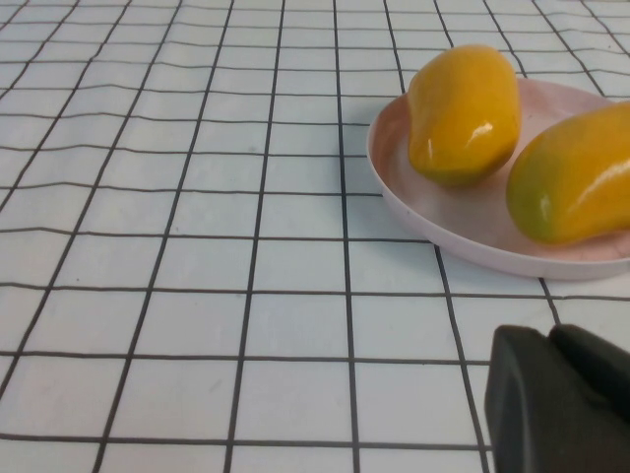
**how wide the plump orange-yellow fruit @ (465, 102) is? Report lengths in millimetres.**
57 mm.

